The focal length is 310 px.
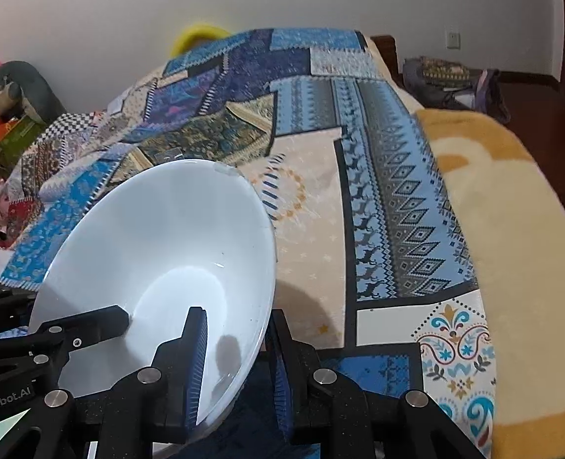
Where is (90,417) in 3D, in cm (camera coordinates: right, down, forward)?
(-4.5, 4.6, 5.3)

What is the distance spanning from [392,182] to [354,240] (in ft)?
0.19

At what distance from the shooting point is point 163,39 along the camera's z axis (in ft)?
3.77

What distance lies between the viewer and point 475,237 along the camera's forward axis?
16.8 centimetres

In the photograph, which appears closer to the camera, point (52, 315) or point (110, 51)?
point (52, 315)

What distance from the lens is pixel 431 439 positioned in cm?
5.5

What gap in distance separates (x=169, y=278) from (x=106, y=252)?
0.04m

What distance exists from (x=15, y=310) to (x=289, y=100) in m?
0.41

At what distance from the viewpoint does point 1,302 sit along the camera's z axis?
0.12 metres

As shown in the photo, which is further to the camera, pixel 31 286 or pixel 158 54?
pixel 158 54

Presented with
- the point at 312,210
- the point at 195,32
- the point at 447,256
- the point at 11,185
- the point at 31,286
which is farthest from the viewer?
the point at 195,32

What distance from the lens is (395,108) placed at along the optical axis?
34.1cm

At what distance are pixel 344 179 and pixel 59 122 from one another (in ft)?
3.19

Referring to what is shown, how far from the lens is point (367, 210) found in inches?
9.20

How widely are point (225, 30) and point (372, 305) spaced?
137.9 cm

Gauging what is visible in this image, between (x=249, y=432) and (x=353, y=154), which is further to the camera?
(x=353, y=154)

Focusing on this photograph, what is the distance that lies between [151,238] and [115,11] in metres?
1.47

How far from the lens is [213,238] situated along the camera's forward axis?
5.67 inches

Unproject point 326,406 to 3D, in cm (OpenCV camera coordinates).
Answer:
(1.3, 4.5, 6.8)

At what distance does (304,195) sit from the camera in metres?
0.26

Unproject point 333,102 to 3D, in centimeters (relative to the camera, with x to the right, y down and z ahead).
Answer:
(7.3, -17.0, 38.4)

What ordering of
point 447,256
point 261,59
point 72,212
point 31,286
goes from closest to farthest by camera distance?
point 447,256, point 31,286, point 72,212, point 261,59

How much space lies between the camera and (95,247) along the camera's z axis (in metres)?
0.14
